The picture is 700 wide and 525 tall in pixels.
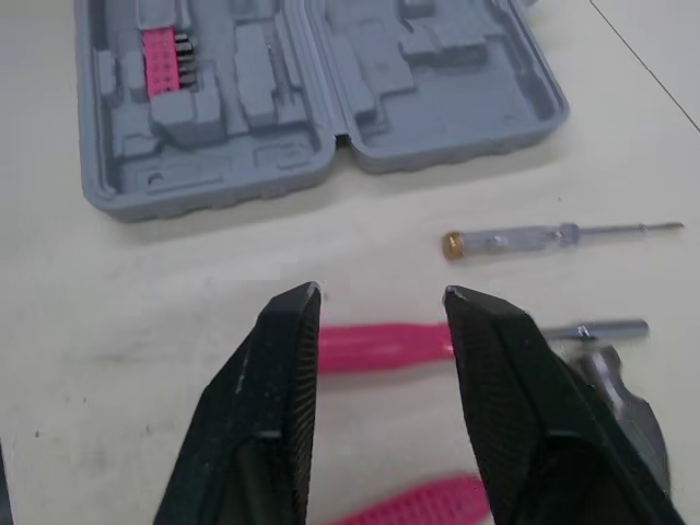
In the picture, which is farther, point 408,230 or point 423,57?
point 423,57

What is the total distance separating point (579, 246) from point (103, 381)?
0.782ft

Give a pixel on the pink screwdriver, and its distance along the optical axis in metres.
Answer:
[383, 345], 0.183 metres

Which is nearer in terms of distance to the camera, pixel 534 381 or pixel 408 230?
pixel 534 381

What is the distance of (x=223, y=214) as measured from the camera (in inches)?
8.38

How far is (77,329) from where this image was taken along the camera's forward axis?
0.629ft

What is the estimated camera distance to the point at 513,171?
9.29 inches

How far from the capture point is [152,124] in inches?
8.45

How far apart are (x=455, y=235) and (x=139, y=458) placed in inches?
6.84

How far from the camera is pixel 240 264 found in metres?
0.21

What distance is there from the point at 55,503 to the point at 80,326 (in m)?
0.07

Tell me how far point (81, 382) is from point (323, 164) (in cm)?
14.6

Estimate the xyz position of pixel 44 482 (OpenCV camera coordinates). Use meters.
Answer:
(-0.125, 0.089, 0.173)

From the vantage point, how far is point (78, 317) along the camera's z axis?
19.3 centimetres

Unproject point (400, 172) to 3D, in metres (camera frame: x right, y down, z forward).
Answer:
(0.026, -0.049, 0.229)

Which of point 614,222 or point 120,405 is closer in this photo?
point 120,405

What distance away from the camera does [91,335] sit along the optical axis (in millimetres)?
191

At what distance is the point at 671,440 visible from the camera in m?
0.19
